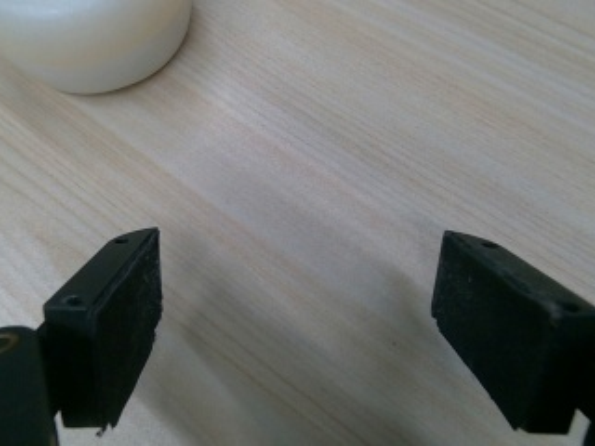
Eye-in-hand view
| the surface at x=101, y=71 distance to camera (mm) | 113 |
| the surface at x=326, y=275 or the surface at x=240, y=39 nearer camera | surface at x=326, y=275 |
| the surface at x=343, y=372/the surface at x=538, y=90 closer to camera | surface at x=343, y=372 |
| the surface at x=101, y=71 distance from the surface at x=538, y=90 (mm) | 138 |
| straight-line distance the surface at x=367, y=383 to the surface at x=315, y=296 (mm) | 27 |
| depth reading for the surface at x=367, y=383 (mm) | 110 |
